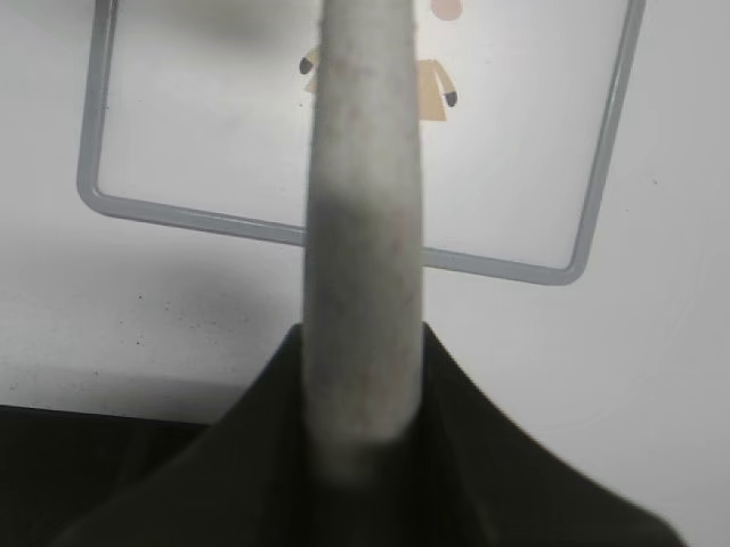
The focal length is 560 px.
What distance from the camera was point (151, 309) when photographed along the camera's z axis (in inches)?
9.64

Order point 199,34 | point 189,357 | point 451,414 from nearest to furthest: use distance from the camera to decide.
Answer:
point 451,414, point 199,34, point 189,357

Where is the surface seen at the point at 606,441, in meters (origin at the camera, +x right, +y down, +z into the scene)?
(0.120, 0.095, 0.284)

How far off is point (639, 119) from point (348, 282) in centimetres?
22.9

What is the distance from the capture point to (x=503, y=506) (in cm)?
6.1

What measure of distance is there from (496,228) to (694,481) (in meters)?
0.176

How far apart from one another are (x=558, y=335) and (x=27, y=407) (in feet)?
0.795

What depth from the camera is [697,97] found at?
26.3cm

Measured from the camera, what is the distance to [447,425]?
79mm

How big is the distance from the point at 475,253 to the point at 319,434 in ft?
0.583

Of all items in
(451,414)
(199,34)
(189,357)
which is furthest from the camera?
(189,357)

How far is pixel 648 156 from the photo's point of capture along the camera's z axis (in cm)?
26.5

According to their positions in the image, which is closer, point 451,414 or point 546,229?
point 451,414

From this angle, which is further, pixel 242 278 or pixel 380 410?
pixel 242 278

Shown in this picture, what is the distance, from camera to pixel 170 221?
237 millimetres

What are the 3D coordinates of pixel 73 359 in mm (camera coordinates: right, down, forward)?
(-127, 46, 244)

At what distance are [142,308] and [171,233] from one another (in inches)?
1.40

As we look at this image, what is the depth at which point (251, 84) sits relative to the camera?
232mm

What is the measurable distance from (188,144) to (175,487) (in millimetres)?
189

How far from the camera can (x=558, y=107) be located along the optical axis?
25.0 centimetres

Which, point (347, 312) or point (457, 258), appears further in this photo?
point (457, 258)

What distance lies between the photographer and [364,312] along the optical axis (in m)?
0.084

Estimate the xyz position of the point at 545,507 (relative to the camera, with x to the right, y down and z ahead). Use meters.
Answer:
(0.019, 0.027, 0.061)
